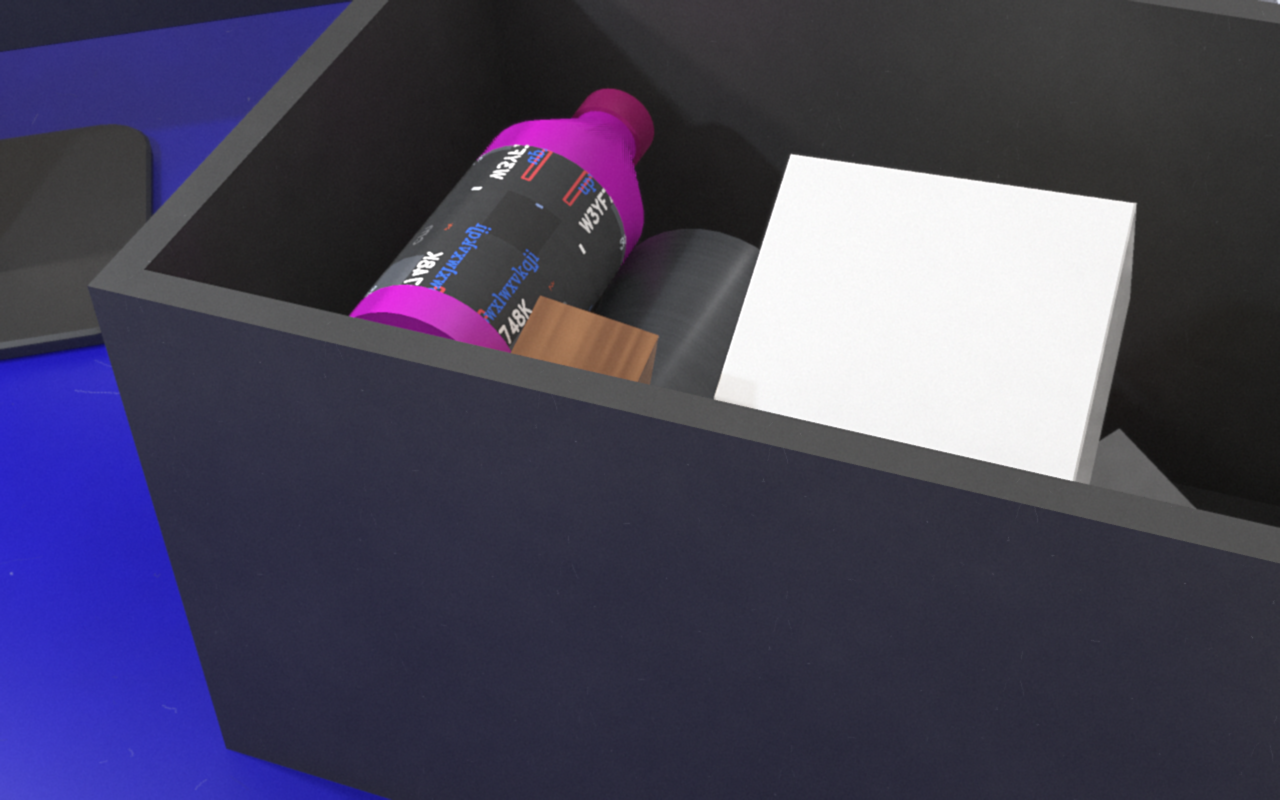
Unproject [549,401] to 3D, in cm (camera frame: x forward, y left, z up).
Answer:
(60.9, 2.5, 0.0)

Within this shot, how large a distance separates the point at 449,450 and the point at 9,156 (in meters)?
0.534

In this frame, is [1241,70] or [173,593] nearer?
[1241,70]

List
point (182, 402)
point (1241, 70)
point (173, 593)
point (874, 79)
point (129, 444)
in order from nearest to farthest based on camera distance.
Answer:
point (182, 402), point (1241, 70), point (874, 79), point (173, 593), point (129, 444)

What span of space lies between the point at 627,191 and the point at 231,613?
20.1 cm

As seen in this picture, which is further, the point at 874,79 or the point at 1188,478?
the point at 1188,478

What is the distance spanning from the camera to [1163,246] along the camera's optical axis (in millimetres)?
799

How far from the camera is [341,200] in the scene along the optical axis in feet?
2.524

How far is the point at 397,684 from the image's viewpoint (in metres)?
0.731

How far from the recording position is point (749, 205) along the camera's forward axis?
2.835ft

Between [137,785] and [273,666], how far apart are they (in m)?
0.084

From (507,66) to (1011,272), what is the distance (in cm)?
26.2

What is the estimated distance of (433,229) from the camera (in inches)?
28.67

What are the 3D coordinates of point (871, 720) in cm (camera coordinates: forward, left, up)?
(64.4, -6.9, -9.5)

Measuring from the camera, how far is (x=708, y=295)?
0.748 metres

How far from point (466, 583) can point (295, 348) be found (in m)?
0.096

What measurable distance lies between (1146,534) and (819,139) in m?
0.313

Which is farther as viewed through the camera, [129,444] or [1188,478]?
[129,444]

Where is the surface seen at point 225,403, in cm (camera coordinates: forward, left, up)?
(66.8, 12.8, -0.1)

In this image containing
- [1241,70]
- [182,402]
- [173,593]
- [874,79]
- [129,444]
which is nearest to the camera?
[182,402]

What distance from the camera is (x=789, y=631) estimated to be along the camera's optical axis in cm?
63.2

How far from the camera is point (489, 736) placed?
2.393 ft

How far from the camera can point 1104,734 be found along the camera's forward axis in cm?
60.8
